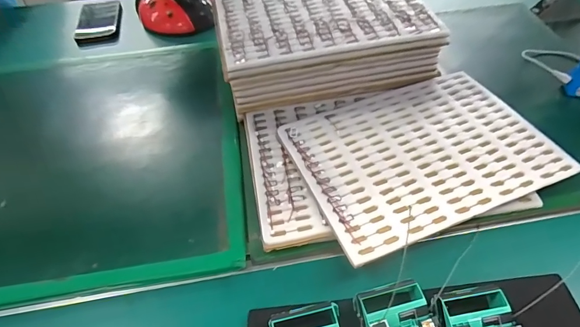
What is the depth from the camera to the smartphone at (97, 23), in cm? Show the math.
Edge pixels: (77, 23), (120, 23)
Actual size parallel to the image plane ≈ 9.1 cm
Size in the image = 120 - 77 = 43 px
Focal length ≈ 390 px
Distance from the camera = focal length × actual size / size in the image = 390 × 9.1 / 43 = 82.5 cm
